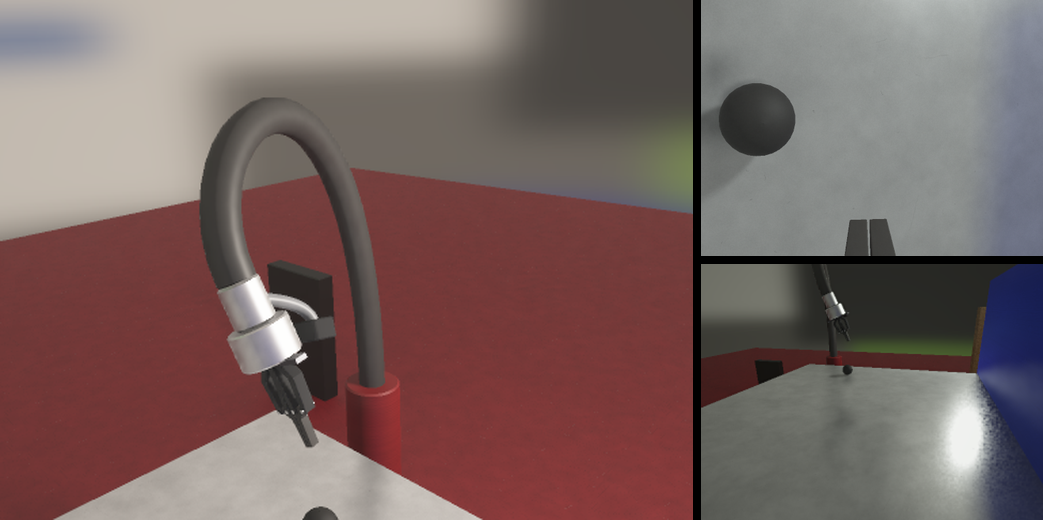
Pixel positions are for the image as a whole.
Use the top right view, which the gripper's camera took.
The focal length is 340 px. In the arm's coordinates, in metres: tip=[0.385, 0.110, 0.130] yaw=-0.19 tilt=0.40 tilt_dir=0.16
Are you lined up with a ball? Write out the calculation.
Ball: at (756, 119)
Where the gripper would land: (783, 141)
Offset right in the picture ≈ -0.020 m
Offset up in the picture ≈ 0.024 m
Picture right, in the arm's axes = (cos(yaw), sin(yaw)) = (cos(-0.19), sin(-0.19)) = (0.982, -0.189)
Picture up, in the arm's axes = (-sin(yaw), cos(yaw)) = (0.189, 0.982)
Move = offset right · picture right + offset up · picture up = -0.020 · (0.982, -0.189) + 0.024 · (0.189, 0.982) = (-0.015, 0.027) m
New position = tip + move = (0.385, 0.110) + (-0.015, 0.027) = (0.370, 0.137) m
Distance to move = √((-0.015)² + 0.027²) = 0.031 m
Lined up (within 0.02 m)? 0.031 ≥ 0.02, so no
